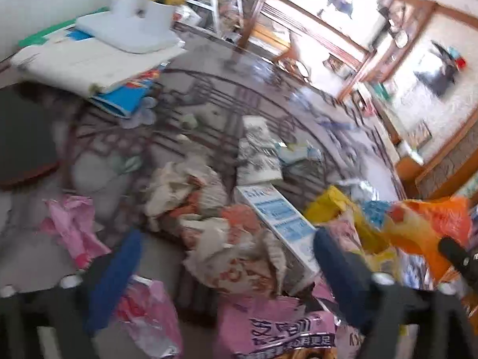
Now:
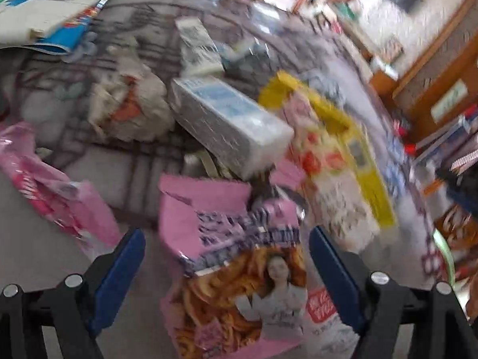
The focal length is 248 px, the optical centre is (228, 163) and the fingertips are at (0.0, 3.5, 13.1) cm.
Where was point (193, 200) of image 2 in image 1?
[249, 310]
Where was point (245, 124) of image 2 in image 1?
[302, 249]
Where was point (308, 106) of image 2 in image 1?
[352, 228]
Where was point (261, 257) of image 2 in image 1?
[300, 356]
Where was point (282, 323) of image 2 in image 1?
out of view
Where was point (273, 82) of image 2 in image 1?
[324, 197]
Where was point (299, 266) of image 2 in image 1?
out of view
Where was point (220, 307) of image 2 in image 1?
out of view
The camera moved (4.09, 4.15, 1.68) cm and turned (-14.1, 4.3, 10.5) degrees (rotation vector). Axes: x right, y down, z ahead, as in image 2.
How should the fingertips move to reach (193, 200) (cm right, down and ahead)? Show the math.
In image 1: (249, 310)
Lens distortion: too large to triangulate
Depth ≈ 14.3 cm
Right of the camera = (x - centre x) * depth / focal length = (193 - 228) * 14.3 / 248 = -2.0 cm
Down from the camera = (y - centre y) * depth / focal length = (200 - 163) * 14.3 / 248 = 2.1 cm
From the fingertips = (right, down, depth) - fingertips = (-2.0, 2.1, 14.3) - (0.0, 3.5, 13.1) = (-2.0, -1.4, 1.2) cm
If I closed now, would that point be between the fingertips? no
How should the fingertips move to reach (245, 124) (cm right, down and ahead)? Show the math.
In image 1: (302, 249)
Lens distortion: too large to triangulate
Depth ≈ 18.6 cm
Right of the camera = (x - centre x) * depth / focal length = (245 - 228) * 18.6 / 248 = 1.3 cm
Down from the camera = (y - centre y) * depth / focal length = (124 - 163) * 18.6 / 248 = -2.9 cm
From the fingertips = (right, down, depth) - fingertips = (1.3, -2.9, 18.6) - (0.0, 3.5, 13.1) = (1.3, -6.4, 5.5) cm
If I closed now, would that point be between the fingertips? no
